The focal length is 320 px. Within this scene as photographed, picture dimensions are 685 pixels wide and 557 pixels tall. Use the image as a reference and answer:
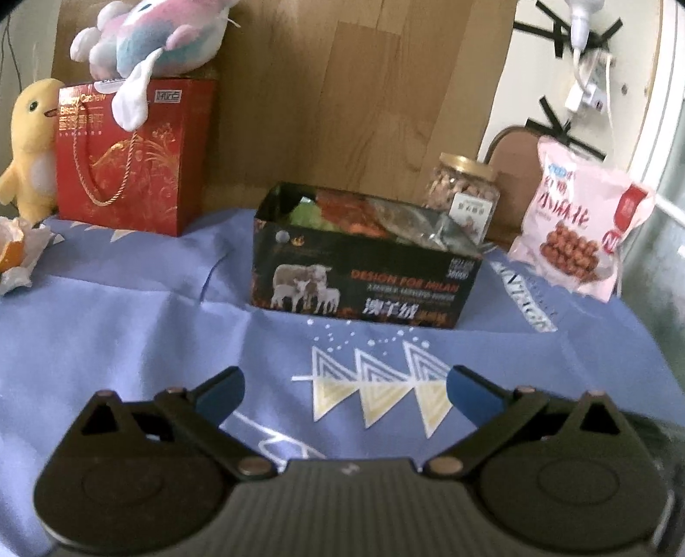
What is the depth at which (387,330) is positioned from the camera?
0.929 feet

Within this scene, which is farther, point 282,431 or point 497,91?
point 497,91

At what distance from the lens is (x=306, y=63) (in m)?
0.370

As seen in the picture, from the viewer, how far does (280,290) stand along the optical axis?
27.0 cm

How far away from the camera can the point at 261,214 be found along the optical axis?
0.269 metres

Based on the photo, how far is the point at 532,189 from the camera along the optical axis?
47.6cm

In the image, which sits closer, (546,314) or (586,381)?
(586,381)

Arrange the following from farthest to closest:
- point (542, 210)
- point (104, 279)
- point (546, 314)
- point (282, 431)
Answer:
1. point (542, 210)
2. point (546, 314)
3. point (104, 279)
4. point (282, 431)

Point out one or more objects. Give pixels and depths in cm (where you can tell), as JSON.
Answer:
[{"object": "pink snack bag", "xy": [576, 217], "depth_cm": 40.9}, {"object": "red gift bag", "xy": [129, 156], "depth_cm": 29.1}, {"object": "black open-topped box", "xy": [364, 281], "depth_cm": 26.9}, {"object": "yellow duck plush", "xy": [32, 143]}, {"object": "wooden board", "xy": [342, 83], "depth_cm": 39.1}, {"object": "gold-lidded nut jar", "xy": [465, 191], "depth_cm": 40.3}]

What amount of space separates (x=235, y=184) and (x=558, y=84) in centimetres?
57.0

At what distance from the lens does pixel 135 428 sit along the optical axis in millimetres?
64

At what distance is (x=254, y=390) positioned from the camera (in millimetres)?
205

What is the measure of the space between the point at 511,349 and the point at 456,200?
0.209 metres

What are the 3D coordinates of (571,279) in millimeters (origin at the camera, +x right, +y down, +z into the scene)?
(388, -3, 449)

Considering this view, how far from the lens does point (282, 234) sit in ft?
0.802

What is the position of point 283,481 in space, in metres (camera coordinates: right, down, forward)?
(-0.012, 0.039, 0.053)

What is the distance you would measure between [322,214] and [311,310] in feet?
0.285

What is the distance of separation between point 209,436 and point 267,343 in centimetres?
17.7
